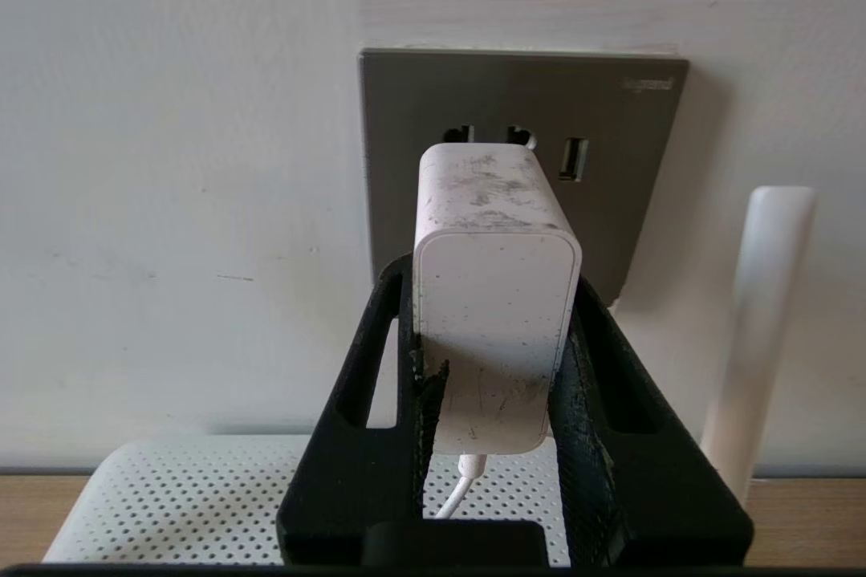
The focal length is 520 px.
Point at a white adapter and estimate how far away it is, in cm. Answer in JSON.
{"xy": [493, 290], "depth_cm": 9.5}
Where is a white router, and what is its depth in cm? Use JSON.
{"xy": [195, 497], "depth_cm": 19.6}
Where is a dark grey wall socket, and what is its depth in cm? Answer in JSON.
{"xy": [620, 104], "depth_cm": 14.1}
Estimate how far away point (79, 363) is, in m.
0.205
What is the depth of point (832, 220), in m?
0.181
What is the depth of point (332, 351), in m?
0.205
